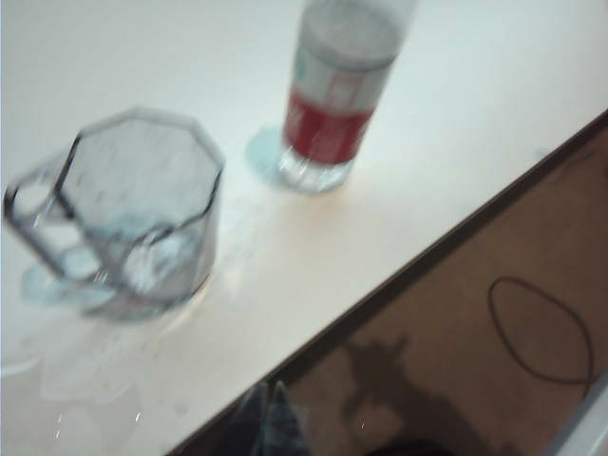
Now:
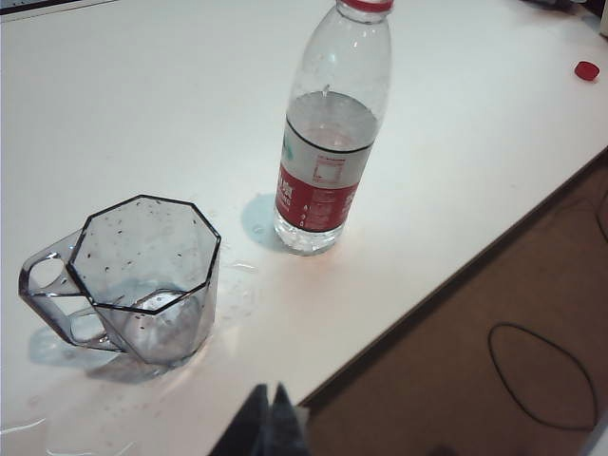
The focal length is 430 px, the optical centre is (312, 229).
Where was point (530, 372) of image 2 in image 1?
[529, 326]
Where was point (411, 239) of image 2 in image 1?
[427, 181]
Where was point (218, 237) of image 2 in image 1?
[220, 168]
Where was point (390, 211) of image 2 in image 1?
[405, 150]
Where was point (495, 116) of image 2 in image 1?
[518, 52]
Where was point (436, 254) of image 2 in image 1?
[453, 196]
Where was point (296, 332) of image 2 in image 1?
[304, 275]
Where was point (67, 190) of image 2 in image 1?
[54, 119]
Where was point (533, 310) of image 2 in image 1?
[535, 265]
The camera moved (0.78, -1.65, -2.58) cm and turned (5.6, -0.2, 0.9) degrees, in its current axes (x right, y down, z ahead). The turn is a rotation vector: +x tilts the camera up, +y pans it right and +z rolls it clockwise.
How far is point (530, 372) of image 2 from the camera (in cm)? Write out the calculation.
Same point in image 1: (529, 326)
Lens distortion: small
With the camera's turn undone = (529, 326) rotated by (-5.6, 0.2, -0.9) degrees = (539, 368)
Parallax in x = 539 - 530 = 9 px, too small to triangulate
Depth: about 111.0 cm
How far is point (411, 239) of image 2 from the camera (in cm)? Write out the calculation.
Same point in image 1: (427, 181)
Lens distortion: small
With the camera's turn undone = (427, 181) rotated by (-5.6, 0.2, -0.9) degrees = (427, 221)
Parallax in y = 221 - 239 = -18 px
Pixels from centre = 221 - 229 = -8 px
Depth = (focal length * move down - pixels from centre * move ahead) / parallax = (430 * (-1.65) - (-8) * (-2.58)) / (-18) = (-709.5 - 20.64) / (-18) = -730.14 / (-18) = 40.6 cm
